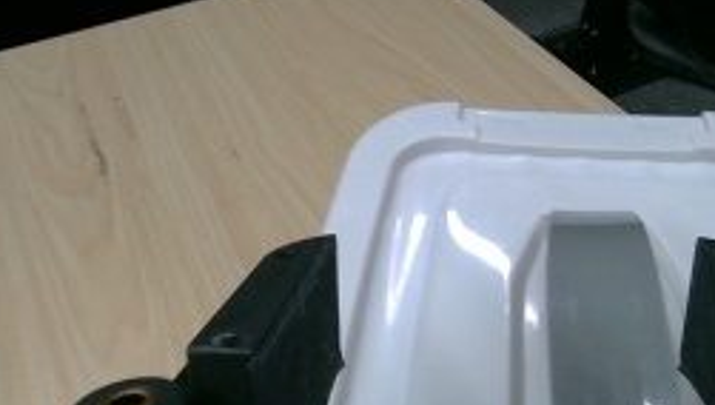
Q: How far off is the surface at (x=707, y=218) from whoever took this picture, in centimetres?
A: 19.4cm
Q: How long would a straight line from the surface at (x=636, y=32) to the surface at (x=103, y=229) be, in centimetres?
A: 155.9cm
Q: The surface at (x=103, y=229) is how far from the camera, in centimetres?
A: 40.1cm
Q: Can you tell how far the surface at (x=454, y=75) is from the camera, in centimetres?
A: 48.3cm
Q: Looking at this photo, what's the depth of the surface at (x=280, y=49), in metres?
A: 0.530m
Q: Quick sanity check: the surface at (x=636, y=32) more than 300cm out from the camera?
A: no
